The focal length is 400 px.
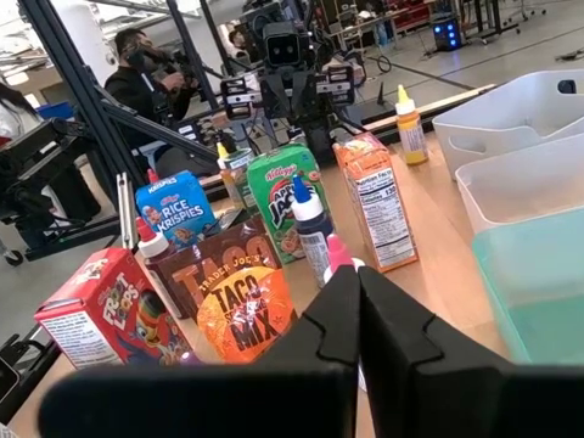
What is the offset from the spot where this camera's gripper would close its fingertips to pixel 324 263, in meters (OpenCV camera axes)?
(0.013, 0.025, 0.272)

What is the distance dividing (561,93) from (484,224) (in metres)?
0.343

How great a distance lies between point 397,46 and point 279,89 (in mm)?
6066

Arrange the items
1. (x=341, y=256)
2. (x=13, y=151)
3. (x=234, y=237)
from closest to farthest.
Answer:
1. (x=341, y=256)
2. (x=234, y=237)
3. (x=13, y=151)

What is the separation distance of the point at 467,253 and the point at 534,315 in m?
0.099

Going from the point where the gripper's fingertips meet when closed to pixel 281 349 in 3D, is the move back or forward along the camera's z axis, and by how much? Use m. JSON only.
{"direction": "back", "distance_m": 0.045}

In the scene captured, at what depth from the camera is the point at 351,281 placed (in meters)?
0.092

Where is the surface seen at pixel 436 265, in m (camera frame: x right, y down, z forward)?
(0.138, 0.045, 0.370)

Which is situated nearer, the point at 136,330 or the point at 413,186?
the point at 136,330

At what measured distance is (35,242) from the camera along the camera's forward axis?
33.02 inches

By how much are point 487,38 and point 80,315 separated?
649.0 cm

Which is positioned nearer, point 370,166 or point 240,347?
point 240,347

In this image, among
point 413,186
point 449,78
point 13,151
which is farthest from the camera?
point 449,78

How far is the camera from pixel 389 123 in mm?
780

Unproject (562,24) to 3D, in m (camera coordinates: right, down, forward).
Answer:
(3.377, -2.424, 4.635)

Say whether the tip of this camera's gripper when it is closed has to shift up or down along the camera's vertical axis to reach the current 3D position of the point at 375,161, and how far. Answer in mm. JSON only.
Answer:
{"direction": "up", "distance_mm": 68}

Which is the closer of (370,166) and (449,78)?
(370,166)

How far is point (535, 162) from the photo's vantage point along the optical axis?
0.354 meters

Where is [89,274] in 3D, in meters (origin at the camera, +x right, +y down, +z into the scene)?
(-0.150, 0.041, 0.305)

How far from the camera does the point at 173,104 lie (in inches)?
86.12

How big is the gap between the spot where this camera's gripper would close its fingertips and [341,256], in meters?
0.136

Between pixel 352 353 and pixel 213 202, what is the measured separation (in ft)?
2.412

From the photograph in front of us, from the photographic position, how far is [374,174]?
1.119 ft

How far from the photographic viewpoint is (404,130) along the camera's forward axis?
0.584 metres

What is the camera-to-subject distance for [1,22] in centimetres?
444.8

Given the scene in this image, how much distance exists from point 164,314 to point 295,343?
0.325 metres

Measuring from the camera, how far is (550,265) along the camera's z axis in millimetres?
271
